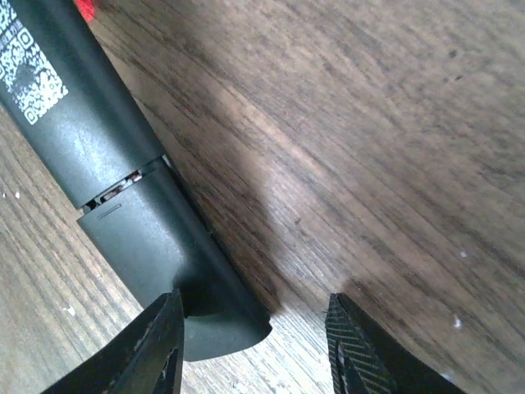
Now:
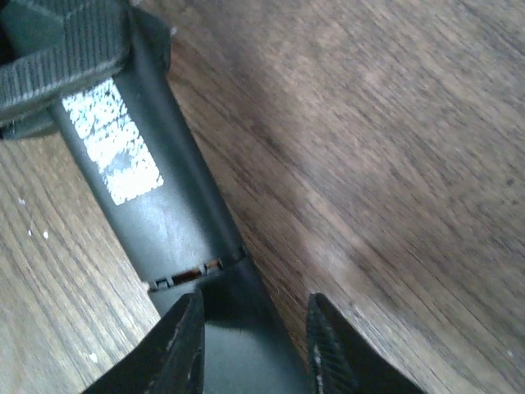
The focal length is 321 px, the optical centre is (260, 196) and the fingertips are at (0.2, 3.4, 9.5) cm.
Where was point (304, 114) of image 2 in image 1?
[233, 20]
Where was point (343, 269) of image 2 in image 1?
[286, 185]
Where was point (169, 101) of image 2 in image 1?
[66, 6]
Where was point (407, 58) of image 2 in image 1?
out of view
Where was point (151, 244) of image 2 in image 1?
[72, 163]
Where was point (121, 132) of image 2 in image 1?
[17, 42]
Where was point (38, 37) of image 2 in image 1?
out of view
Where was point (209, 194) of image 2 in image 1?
[117, 100]
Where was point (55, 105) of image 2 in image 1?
out of view
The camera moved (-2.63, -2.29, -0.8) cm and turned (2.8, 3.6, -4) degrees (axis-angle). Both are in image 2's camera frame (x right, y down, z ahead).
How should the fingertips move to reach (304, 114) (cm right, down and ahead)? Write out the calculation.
Match in image 1: (233, 20)
Lens distortion: small
Without the rotation = (233, 20) rotated by (-2.8, -3.6, 4) degrees = (225, 37)
Disparity in x = 225 - 304 = -79 px
Pixels from centre = 225 - 260 = -35 px
Depth = (focal length · move right - pixels from centre · move ahead) / disparity = (321 · (-2.63) - (-35) · (-0.8)) / (-79) = (-844.23 - 28) / (-79) = -872.23 / (-79) = 11.0 cm
Right of the camera = (x - centre x) · depth / focal length = (304 - 260) · 11.0 / 321 = 1.5 cm
Down from the camera = (y - centre y) · depth / focal length = (114 - 196) · 11.0 / 321 = -2.8 cm
Offset = (right, down, depth) - fingertips = (1.5, -2.8, 11.0) - (0.2, 3.4, 9.5) = (1.3, -6.2, 1.5) cm
Between the fingers? no
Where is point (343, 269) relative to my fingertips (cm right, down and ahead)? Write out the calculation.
Match in image 1: (286, 185)
Lens distortion: small
Without the rotation = (286, 185) rotated by (-2.8, -3.6, 4) degrees = (266, 202)
Disparity in x = 266 - 343 = -77 px
Pixels from centre = 266 - 260 = 6 px
Depth = (focal length · move right - pixels from centre · move ahead) / disparity = (321 · (-2.63) - 6 · (-0.8)) / (-77) = (-844.23 - (-4.8)) / (-77) = -839.43 / (-77) = 10.9 cm
Right of the camera = (x - centre x) · depth / focal length = (343 - 260) · 10.9 / 321 = 2.8 cm
Down from the camera = (y - centre y) · depth / focal length = (269 - 196) · 10.9 / 321 = 2.5 cm
Offset = (right, down, depth) - fingertips = (2.8, 2.5, 10.9) - (0.2, 3.4, 9.5) = (2.6, -0.9, 1.4) cm
Between the fingers? no
